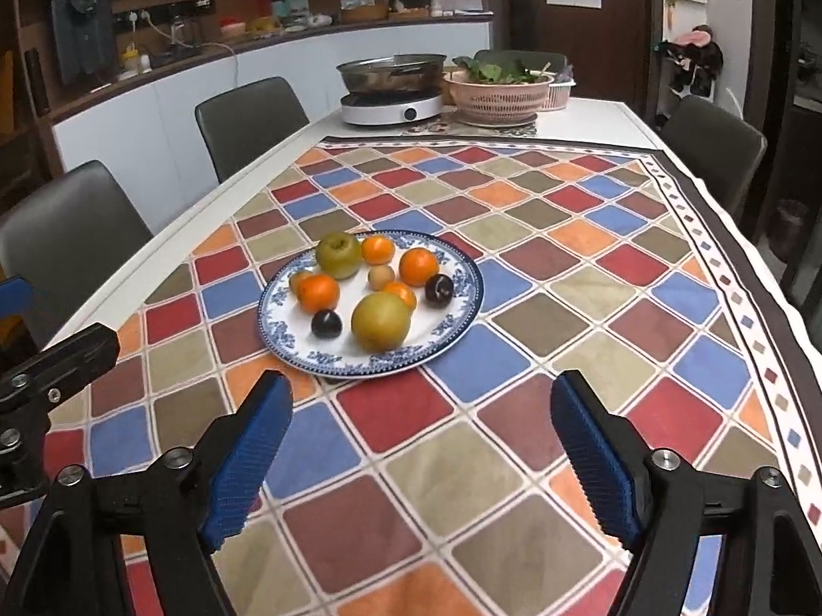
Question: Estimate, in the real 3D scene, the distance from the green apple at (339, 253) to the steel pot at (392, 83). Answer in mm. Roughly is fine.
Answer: 572 millimeters.

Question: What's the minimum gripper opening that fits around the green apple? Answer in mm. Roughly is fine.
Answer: 47 millimeters.

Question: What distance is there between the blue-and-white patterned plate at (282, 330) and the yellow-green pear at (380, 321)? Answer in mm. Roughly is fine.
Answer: 101 millimeters.

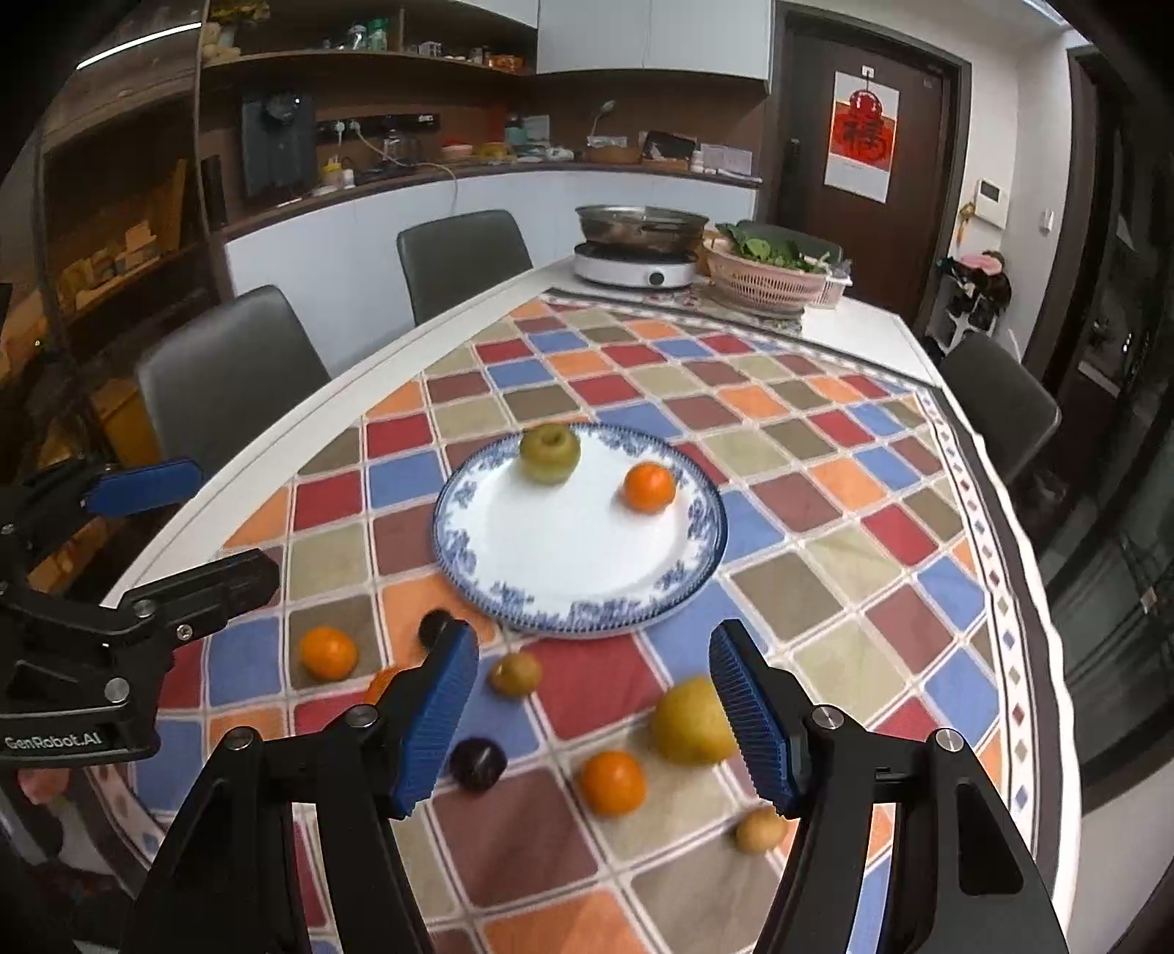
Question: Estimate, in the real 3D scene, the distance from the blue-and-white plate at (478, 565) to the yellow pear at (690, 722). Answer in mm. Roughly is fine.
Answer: 171 millimeters.

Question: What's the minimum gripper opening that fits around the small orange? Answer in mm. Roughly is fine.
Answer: 41 millimeters.

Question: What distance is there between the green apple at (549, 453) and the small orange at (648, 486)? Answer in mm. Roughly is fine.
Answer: 78 millimeters.

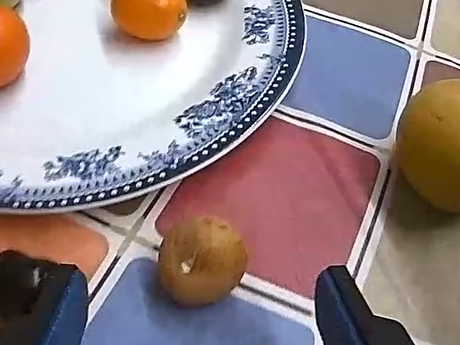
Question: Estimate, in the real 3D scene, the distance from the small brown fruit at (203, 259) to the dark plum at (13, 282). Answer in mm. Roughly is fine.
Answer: 56 millimeters.

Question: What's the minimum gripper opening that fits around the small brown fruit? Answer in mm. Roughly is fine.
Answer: 27 millimeters.

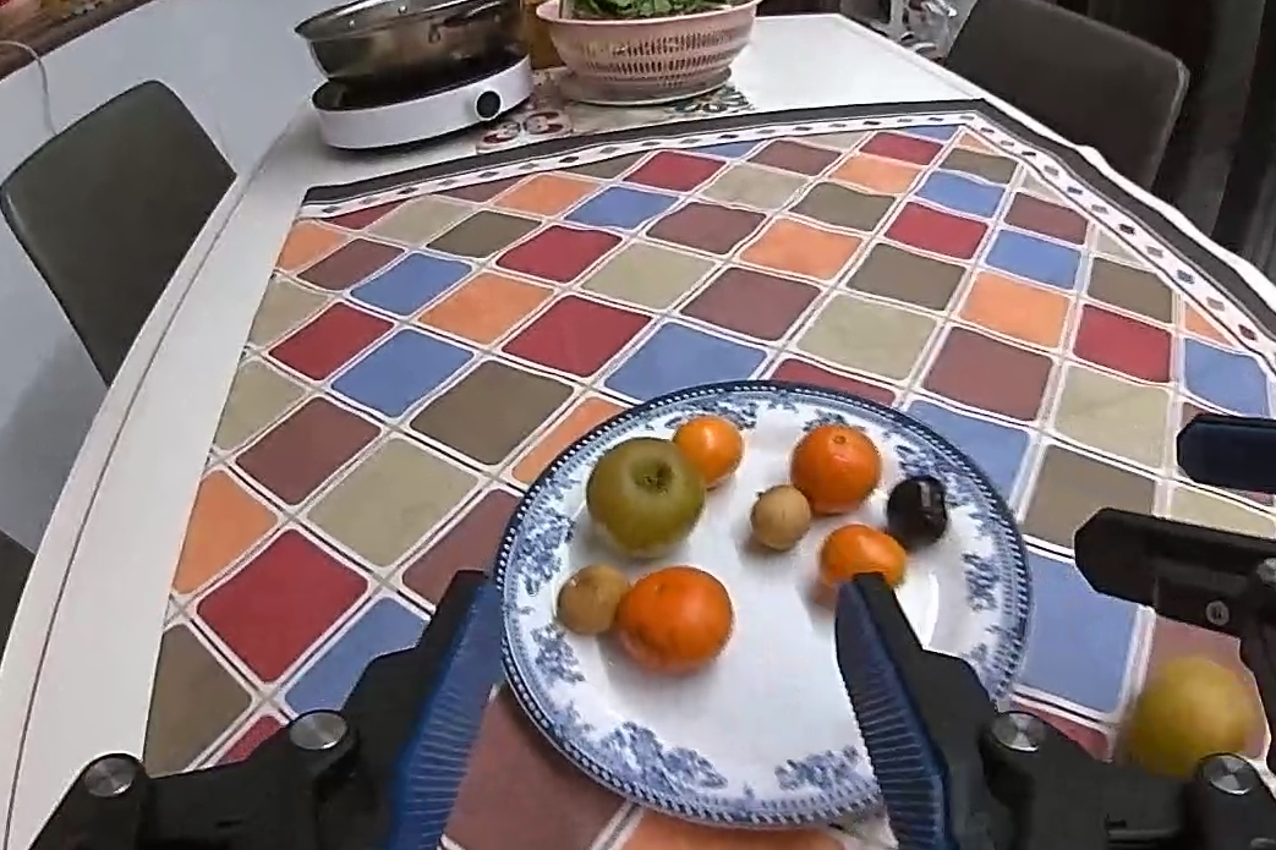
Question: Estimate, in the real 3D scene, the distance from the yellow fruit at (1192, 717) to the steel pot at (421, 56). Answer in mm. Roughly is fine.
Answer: 767 millimeters.

